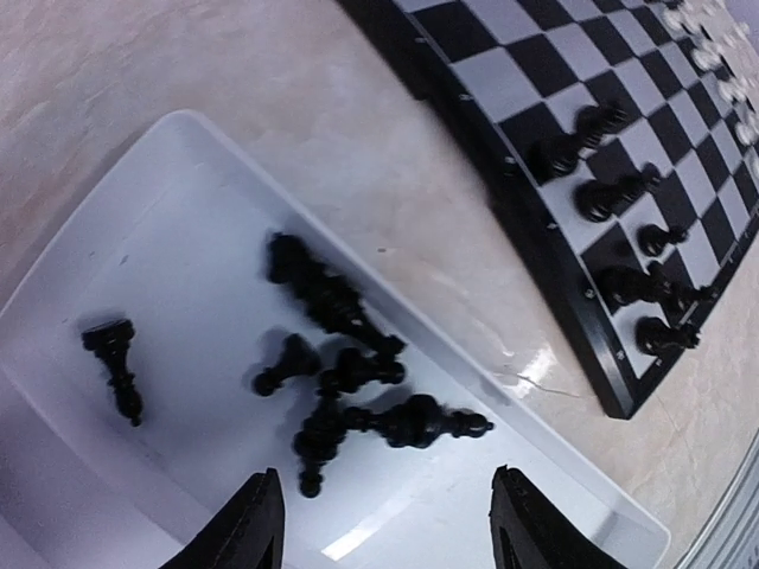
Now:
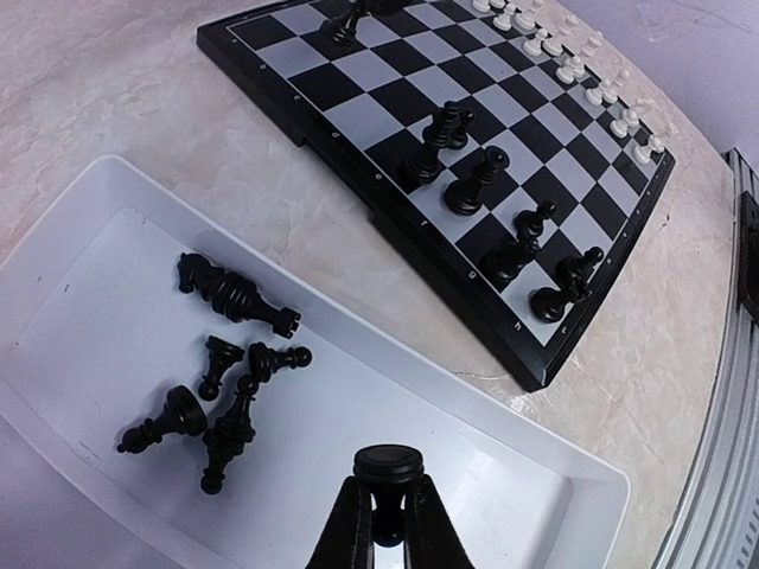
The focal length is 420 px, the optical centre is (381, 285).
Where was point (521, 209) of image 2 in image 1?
[647, 221]
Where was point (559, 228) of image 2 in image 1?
[676, 247]
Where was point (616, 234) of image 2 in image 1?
[723, 258]
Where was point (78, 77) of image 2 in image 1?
out of view
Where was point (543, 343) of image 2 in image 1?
[638, 375]
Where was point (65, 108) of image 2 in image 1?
[124, 21]
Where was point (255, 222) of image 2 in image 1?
[359, 192]
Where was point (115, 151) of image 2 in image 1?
[187, 81]
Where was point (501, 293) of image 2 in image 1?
[612, 316]
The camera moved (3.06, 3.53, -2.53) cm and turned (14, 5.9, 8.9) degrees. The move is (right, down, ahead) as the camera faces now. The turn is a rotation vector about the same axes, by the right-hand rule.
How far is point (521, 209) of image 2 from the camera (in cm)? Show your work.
In image 1: (647, 221)
Lens distortion: too large to triangulate
Depth: about 21.3 cm
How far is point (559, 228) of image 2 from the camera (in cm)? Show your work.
In image 1: (676, 247)
Lens distortion: too large to triangulate
Depth: about 21.7 cm
